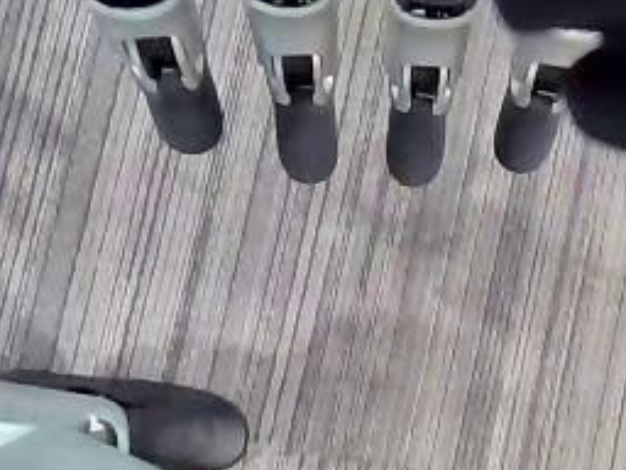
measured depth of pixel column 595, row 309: 639 mm
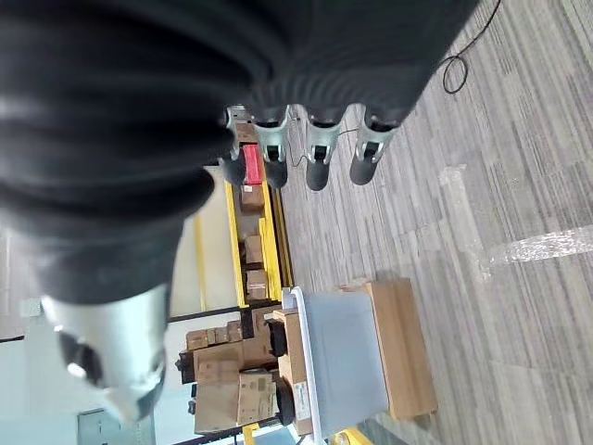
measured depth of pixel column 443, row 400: 1134 mm
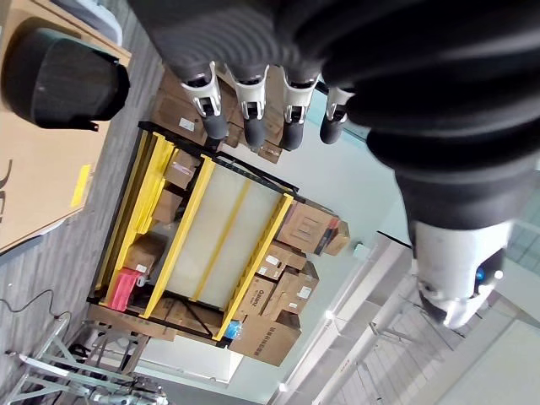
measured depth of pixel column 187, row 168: 2001 mm
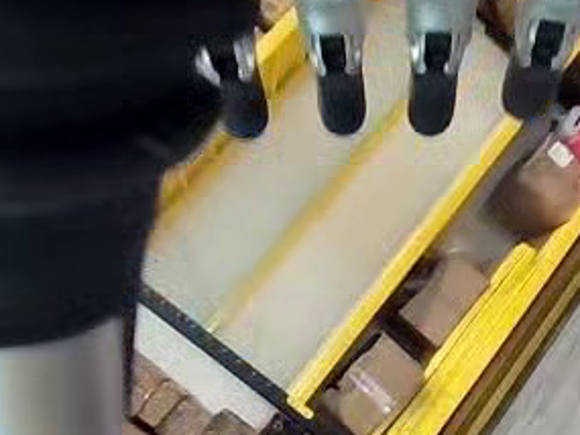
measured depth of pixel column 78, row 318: 107 mm
